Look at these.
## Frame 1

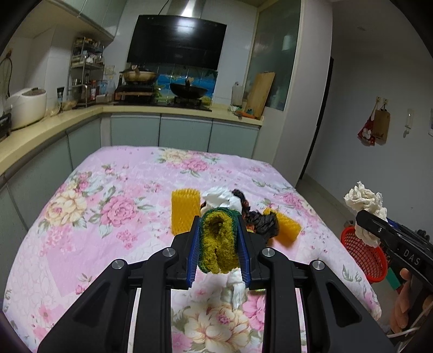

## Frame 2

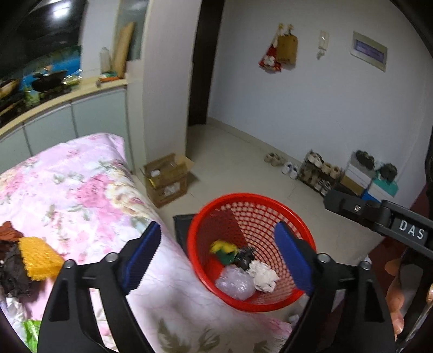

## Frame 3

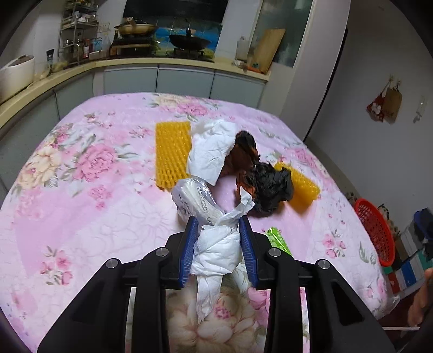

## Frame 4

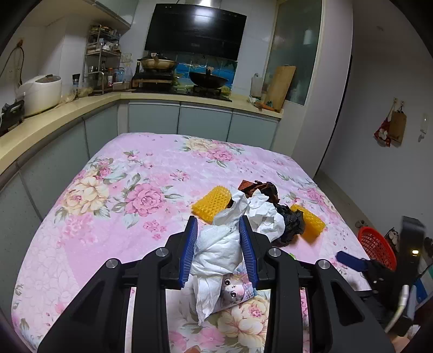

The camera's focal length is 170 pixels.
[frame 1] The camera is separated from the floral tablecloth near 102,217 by 24.3 centimeters.
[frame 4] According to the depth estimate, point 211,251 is 9.7 centimeters from the camera.
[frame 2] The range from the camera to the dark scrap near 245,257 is 33.9 centimeters.
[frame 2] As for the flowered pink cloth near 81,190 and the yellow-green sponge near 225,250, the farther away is the yellow-green sponge.
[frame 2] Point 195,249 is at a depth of 20.2 centimeters.
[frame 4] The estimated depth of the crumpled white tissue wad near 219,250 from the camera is 9.7 centimeters.
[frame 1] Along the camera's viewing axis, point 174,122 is 105.5 centimeters out.
